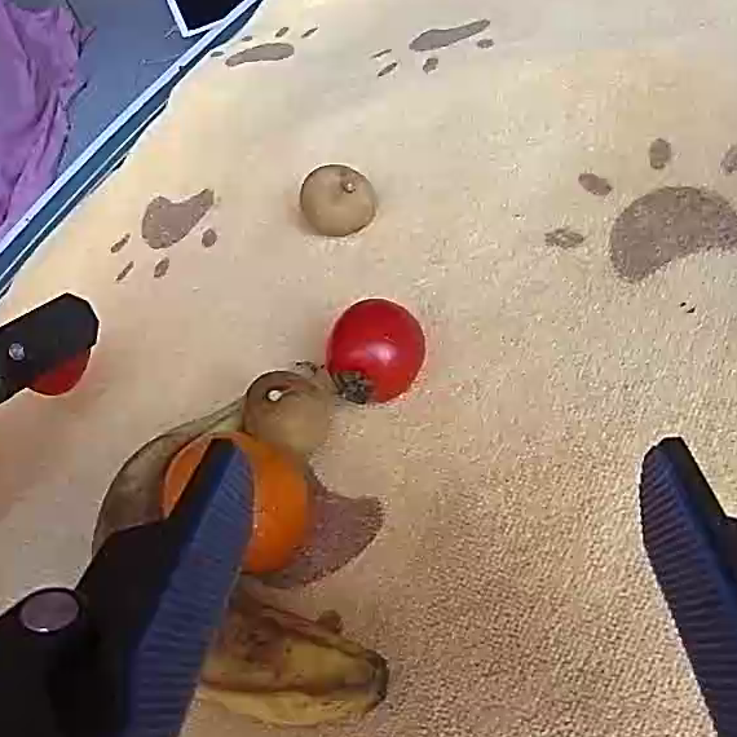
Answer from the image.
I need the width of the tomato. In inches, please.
about 1.1 in
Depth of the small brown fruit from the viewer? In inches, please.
about 8.4 in
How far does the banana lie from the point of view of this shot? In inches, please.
about 6.1 in
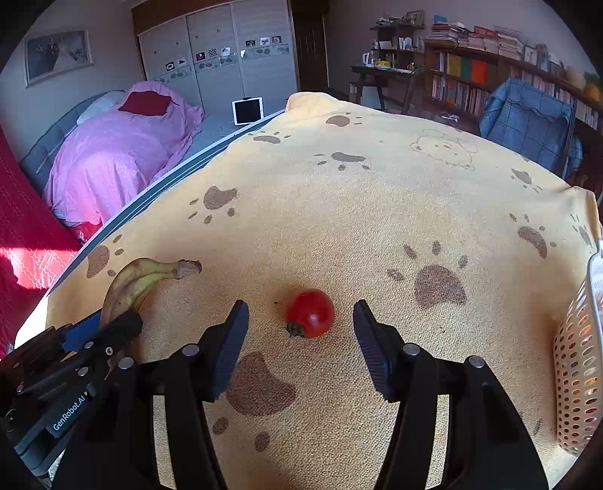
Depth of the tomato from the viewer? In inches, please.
about 4.9 in
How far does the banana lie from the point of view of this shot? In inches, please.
about 4.9 in
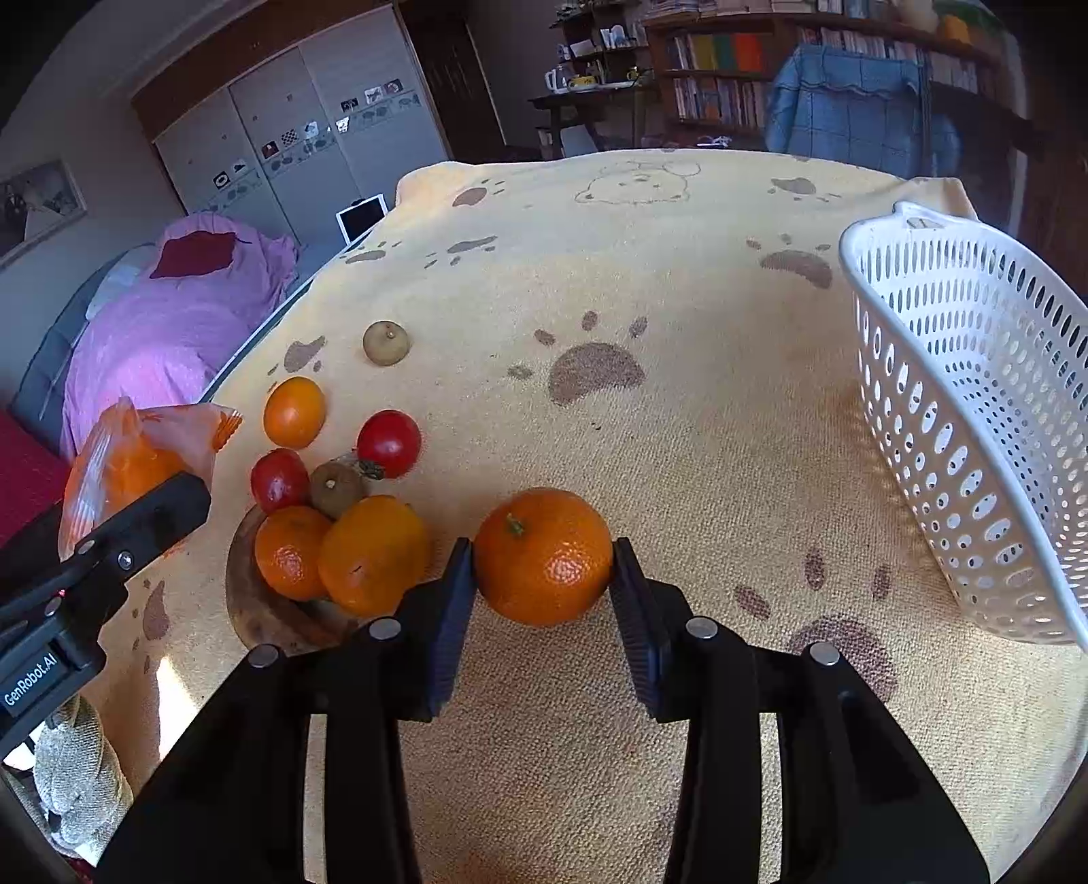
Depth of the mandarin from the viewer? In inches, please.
about 4.0 in
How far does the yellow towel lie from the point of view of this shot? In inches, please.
about 7.5 in
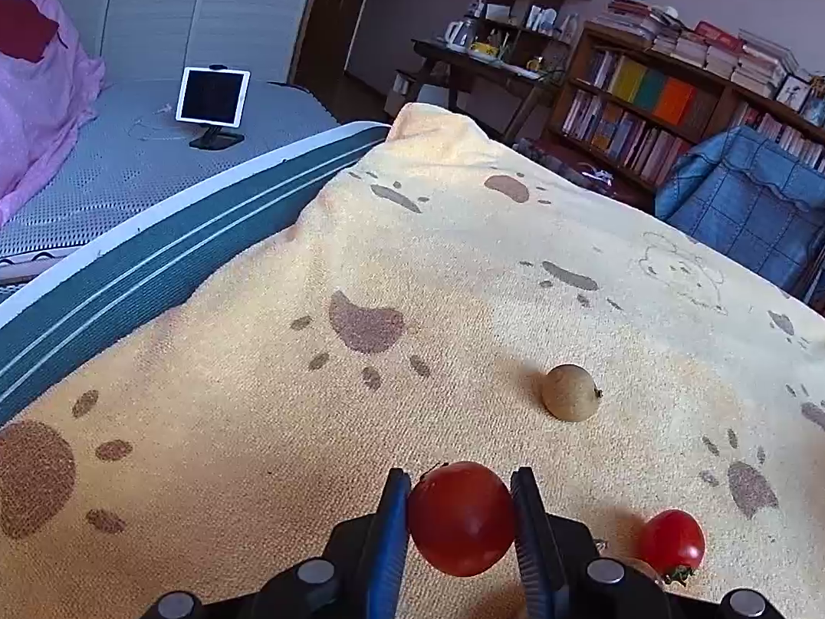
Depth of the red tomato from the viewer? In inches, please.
about 4.3 in
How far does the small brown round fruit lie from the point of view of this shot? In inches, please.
about 8.3 in
